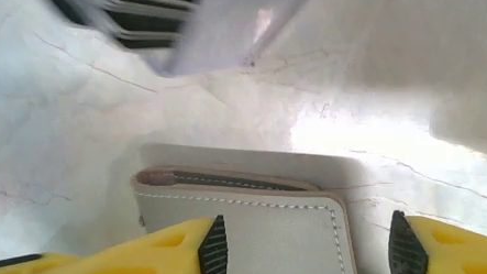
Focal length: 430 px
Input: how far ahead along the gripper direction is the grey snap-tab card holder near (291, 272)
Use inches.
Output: approx. 1.0 inches
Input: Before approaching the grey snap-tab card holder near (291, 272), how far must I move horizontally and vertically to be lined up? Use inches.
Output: left 0.2 inches, down 1.6 inches
